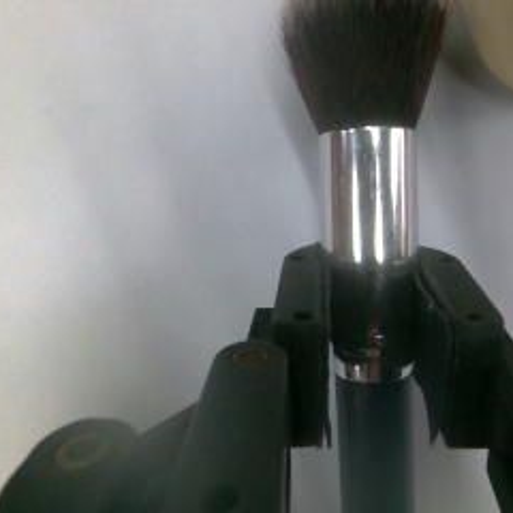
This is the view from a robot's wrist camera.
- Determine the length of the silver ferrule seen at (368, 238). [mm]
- It's 25 mm long.
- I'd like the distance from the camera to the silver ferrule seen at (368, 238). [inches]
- Looks like 3.3 in.
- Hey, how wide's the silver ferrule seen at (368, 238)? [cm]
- I'd estimate 1.6 cm.
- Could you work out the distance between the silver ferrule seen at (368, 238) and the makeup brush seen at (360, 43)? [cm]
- Straight line: 3.5 cm.
